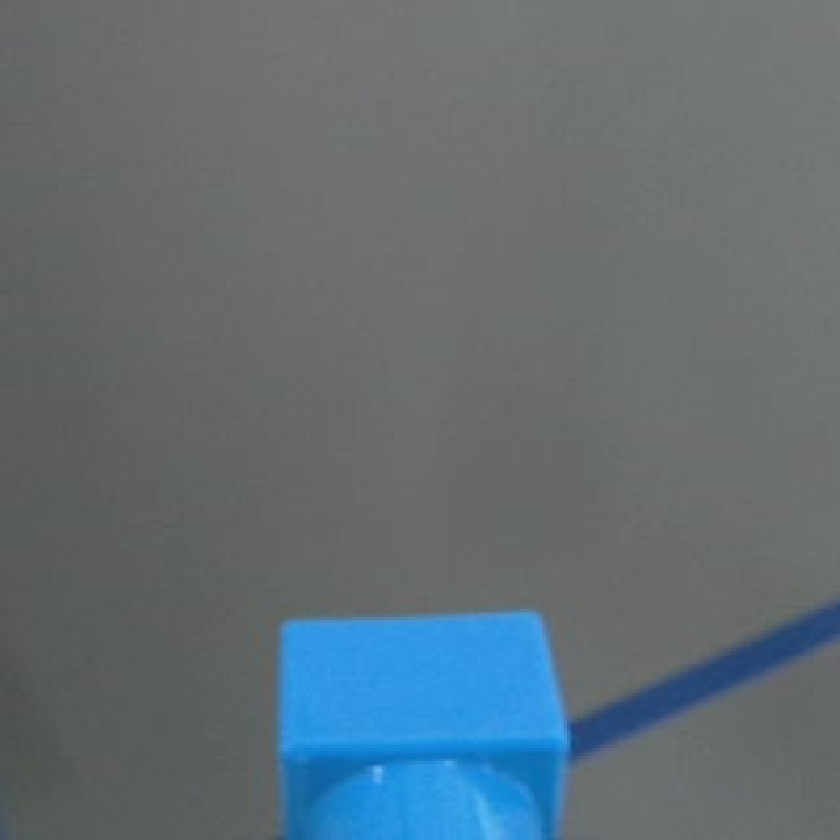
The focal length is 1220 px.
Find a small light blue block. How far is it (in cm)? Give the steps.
Position in the image: (444, 686)
Edge pixels: (279, 743), (564, 726)
Apparent size = √((564 − 279)² + (743 − 726)²) = 286 px
True size ≈ 3.6 cm
Depth = focal length × true size ÷ apparent size = 1220 × 3.6 ÷ 286 = 15.4 cm
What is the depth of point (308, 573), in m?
0.339
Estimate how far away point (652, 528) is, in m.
0.369
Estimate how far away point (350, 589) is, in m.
0.342
